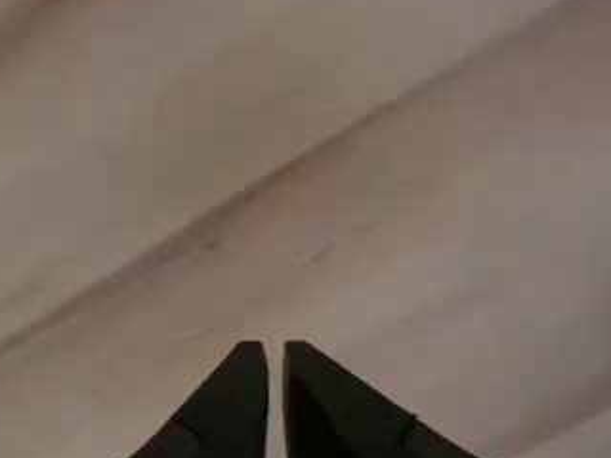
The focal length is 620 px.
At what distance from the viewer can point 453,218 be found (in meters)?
0.214

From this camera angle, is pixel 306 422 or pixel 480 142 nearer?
pixel 306 422

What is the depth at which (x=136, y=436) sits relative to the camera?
0.216 metres

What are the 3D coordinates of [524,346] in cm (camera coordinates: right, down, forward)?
(7.7, 4.2, 23.2)

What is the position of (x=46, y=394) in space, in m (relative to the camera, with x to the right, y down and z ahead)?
(-0.091, 0.058, 0.206)

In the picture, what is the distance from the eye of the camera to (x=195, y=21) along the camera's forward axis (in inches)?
7.23

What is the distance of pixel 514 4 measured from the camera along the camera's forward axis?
0.199 metres

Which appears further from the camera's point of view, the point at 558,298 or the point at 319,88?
the point at 558,298

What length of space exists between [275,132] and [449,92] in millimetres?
55

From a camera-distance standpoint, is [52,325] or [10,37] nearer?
[10,37]

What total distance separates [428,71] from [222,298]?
0.097 m

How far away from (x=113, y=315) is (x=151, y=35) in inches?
3.59

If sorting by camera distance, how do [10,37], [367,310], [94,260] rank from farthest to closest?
[367,310] > [94,260] > [10,37]

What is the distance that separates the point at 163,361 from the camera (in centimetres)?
21.0

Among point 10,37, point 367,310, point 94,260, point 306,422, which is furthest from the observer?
point 367,310

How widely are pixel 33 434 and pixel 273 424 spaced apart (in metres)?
0.088

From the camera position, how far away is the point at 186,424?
0.070 metres

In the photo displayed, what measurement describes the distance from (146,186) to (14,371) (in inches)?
3.19

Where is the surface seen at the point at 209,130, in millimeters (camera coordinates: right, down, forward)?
(-30, -31, 192)

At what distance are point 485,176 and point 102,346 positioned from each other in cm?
14.0

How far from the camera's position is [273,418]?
0.735ft

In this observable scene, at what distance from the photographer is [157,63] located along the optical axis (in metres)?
0.185

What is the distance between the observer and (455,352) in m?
0.228
